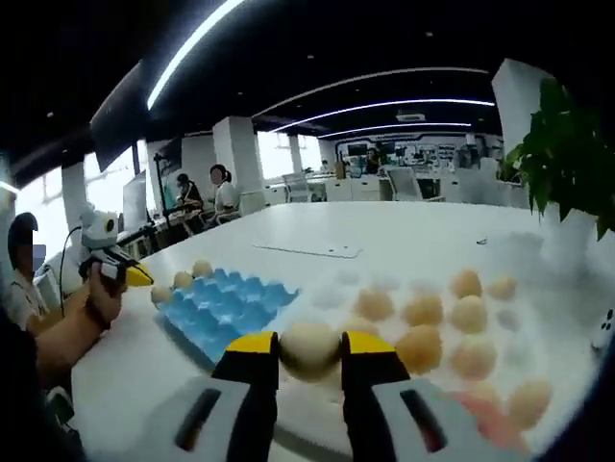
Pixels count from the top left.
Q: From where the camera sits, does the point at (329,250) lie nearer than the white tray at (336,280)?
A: no
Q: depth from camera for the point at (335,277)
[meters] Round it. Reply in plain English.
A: The camera sees the point at (335,277) at a depth of 0.27 m.
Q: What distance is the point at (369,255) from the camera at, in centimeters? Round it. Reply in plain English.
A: The point at (369,255) appears at a camera distance of 39 cm.
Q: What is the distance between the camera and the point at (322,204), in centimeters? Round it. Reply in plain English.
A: The point at (322,204) appears at a camera distance of 101 cm.
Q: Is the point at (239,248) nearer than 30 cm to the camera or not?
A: no
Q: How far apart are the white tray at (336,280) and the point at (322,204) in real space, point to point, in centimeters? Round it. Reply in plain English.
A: Taking depth into account, the white tray at (336,280) and the point at (322,204) are 78 cm apart.
